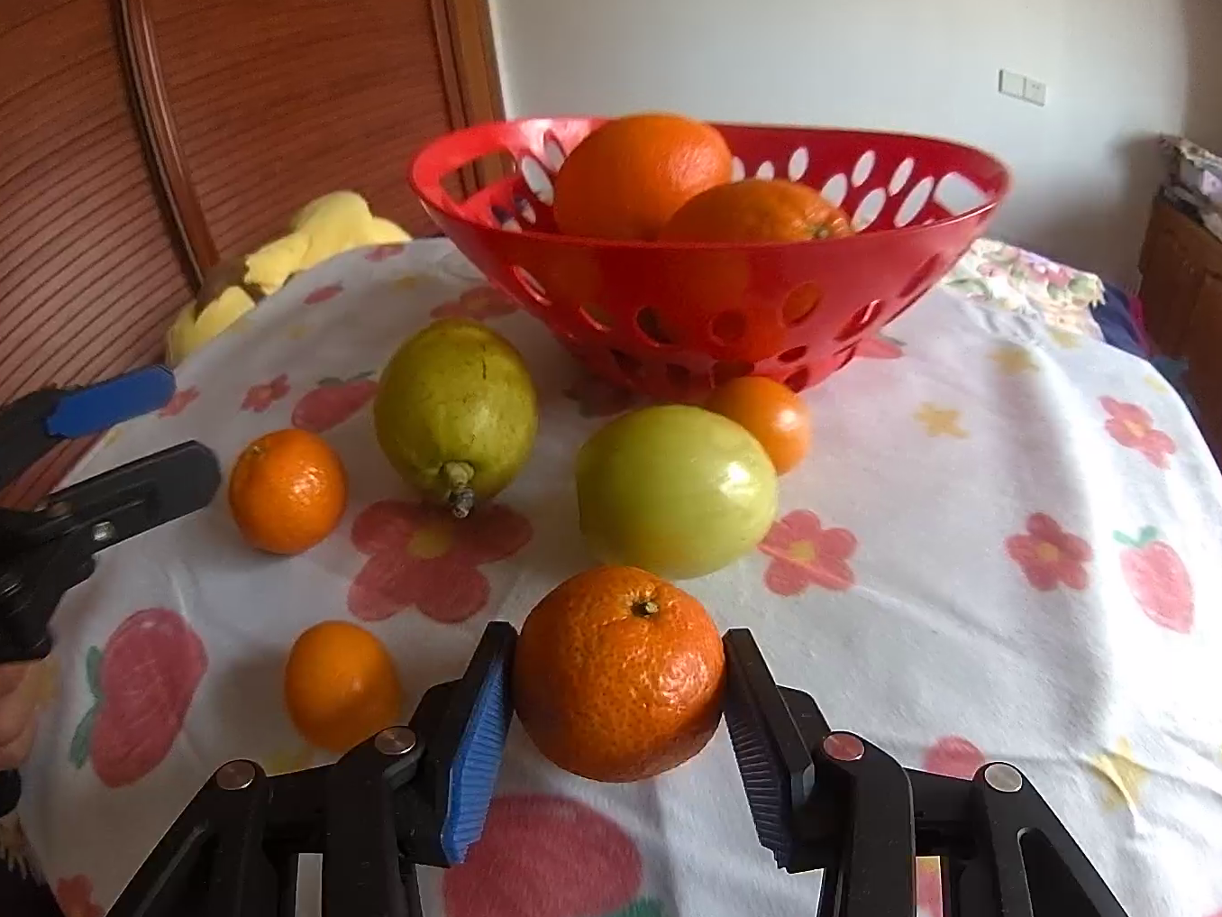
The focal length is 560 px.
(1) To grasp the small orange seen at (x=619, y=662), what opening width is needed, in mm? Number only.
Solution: 40
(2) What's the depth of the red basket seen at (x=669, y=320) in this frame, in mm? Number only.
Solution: 154
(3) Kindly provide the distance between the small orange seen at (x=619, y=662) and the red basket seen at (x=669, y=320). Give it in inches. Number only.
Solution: 3.9
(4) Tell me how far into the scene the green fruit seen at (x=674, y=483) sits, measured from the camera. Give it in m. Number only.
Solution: 0.134
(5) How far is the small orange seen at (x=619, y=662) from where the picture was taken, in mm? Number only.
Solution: 95
